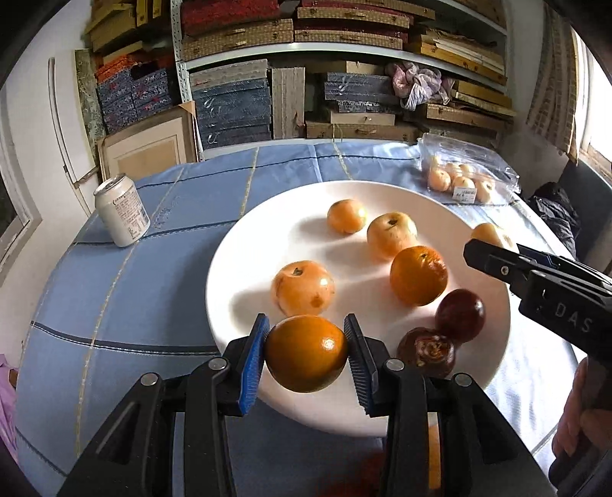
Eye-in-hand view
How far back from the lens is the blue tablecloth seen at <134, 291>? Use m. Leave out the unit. 0.204
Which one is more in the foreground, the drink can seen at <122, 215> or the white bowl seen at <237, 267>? white bowl
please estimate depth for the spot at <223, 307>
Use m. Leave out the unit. 0.158
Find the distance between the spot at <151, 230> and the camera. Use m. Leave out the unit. 0.278
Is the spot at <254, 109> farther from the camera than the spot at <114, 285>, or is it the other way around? spot at <254, 109>
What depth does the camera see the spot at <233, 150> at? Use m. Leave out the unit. 1.108
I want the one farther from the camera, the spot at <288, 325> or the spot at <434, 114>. spot at <434, 114>
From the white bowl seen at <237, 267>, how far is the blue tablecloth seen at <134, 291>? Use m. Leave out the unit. 0.133
